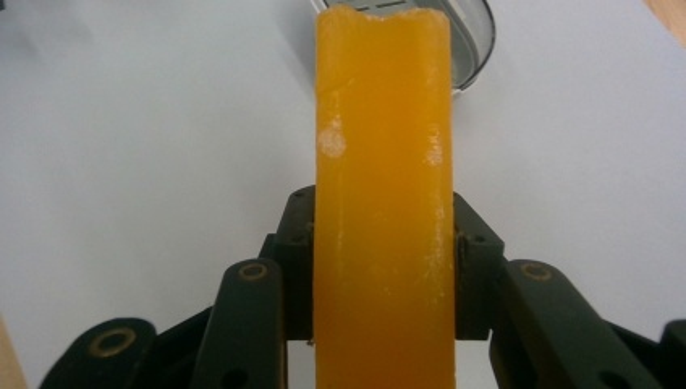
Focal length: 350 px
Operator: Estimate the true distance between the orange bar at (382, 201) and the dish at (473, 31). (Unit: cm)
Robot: 18.0 centimeters
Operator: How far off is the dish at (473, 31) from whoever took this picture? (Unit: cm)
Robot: 20.8 centimeters
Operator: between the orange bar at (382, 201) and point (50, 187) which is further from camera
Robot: point (50, 187)
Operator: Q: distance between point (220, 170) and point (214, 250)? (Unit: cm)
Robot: 5.2 centimeters
